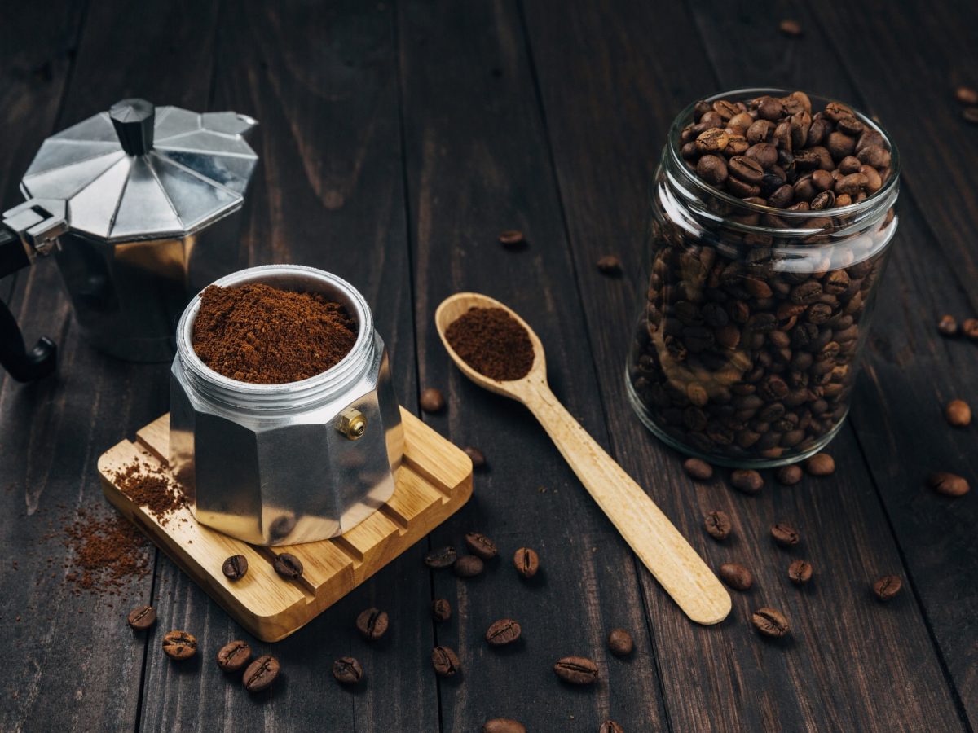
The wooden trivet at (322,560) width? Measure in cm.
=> roughly 9.1 cm
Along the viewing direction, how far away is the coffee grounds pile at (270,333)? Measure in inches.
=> Approximately 22.6 in.
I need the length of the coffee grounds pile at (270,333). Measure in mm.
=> Looks like 57 mm.
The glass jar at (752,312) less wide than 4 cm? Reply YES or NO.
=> NO.
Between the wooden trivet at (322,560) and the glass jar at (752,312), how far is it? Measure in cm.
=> Roughly 17.9 cm.
